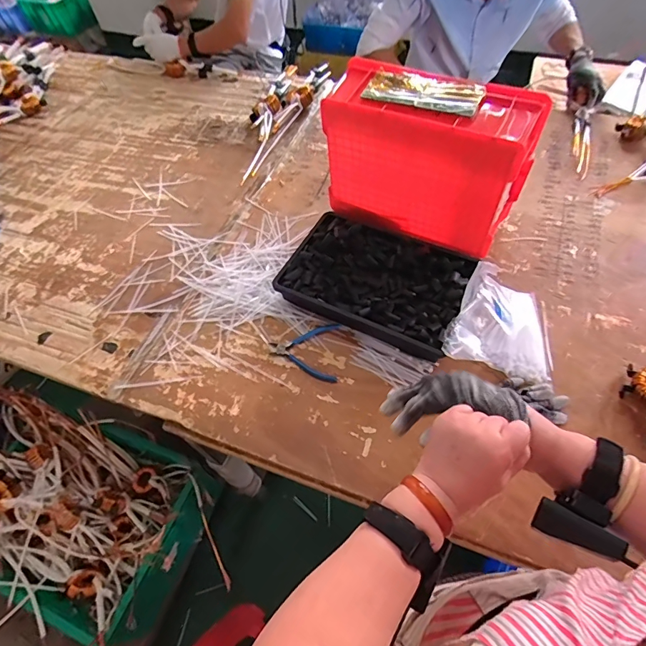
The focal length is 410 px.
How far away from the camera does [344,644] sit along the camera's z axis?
0.972ft

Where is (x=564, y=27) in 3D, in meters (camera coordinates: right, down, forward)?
(0.688, -0.843, 1.170)

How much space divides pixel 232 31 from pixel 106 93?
0.492 meters

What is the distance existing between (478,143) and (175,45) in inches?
46.78

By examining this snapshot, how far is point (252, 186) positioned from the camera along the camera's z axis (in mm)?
1076

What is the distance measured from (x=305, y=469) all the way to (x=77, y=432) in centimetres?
76.2

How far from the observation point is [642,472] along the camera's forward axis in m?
0.379

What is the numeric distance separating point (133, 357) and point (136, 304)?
13.6 centimetres

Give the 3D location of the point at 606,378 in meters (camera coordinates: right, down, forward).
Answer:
(0.508, 0.099, 0.735)

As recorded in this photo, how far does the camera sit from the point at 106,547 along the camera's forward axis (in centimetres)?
99.3

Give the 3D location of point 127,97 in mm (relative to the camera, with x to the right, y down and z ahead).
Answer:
(-655, -755, 1373)

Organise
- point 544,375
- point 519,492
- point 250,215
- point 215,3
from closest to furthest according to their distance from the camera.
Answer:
point 519,492 → point 544,375 → point 250,215 → point 215,3

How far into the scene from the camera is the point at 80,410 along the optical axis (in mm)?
1098

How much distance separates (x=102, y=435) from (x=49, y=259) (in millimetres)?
477

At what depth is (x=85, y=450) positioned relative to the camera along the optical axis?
3.642ft

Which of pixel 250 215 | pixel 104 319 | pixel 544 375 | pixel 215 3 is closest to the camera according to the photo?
pixel 544 375

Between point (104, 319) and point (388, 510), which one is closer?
point (388, 510)

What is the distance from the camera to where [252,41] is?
1472 mm

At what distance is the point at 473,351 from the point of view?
711mm

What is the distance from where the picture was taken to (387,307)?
0.809 metres

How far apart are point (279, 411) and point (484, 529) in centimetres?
38.0

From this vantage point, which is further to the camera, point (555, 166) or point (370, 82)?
point (555, 166)

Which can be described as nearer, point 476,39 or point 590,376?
point 590,376
